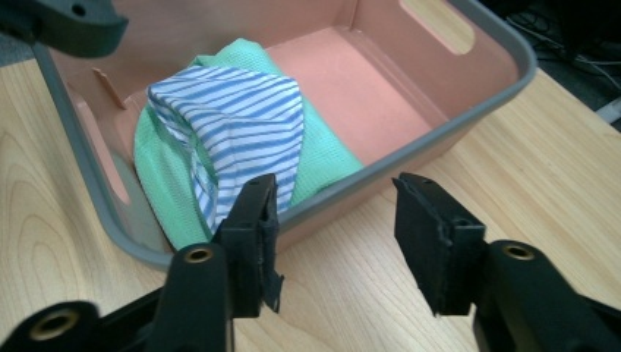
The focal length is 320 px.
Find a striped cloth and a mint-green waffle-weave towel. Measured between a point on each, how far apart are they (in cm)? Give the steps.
Striped cloth: at (227, 109), depth ≈ 23.3 cm
Mint-green waffle-weave towel: at (328, 163), depth ≈ 22.0 cm
Gap in the image plane ≈ 8.4 cm
Depth gap = 23.3 − 22.0 = 1.3 cm
Distance = √(gap in the image plane² + depth gap²) = √(8.4² + 1.3²) = 8.5 cm
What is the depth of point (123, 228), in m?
0.129
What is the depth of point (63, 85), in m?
0.161
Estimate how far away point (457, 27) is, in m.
0.358
